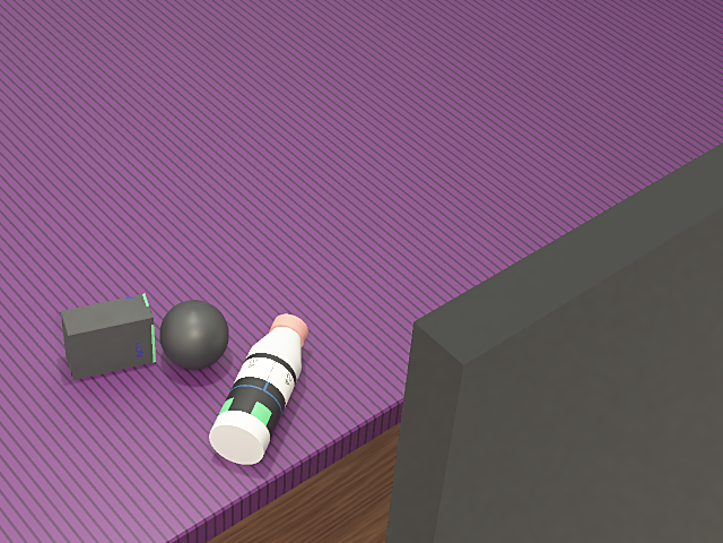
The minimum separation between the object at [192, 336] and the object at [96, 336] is 0.4 cm.
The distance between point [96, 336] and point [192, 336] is 7.6 cm.
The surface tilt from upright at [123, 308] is 90 deg.
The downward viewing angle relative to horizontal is 44 deg.
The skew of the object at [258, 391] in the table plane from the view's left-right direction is 73 deg.
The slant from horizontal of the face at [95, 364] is 90 deg.
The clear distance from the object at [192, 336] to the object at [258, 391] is 1.9 cm.
